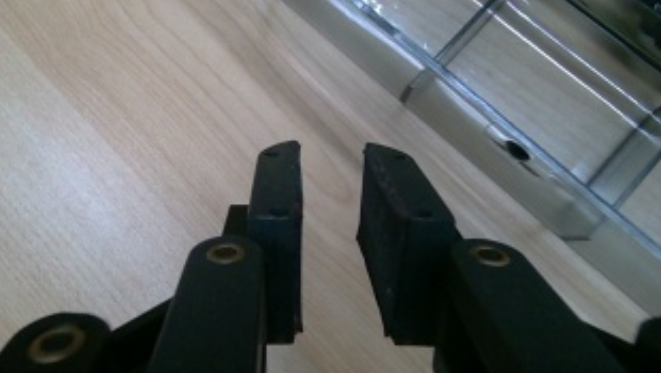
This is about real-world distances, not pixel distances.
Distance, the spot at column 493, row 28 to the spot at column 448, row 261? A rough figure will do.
0.11 meters
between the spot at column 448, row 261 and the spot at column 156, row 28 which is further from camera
The spot at column 156, row 28 is more distant.
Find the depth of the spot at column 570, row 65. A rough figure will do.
Around 0.15 meters.
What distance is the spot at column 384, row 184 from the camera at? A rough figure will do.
I'd estimate 0.09 meters.
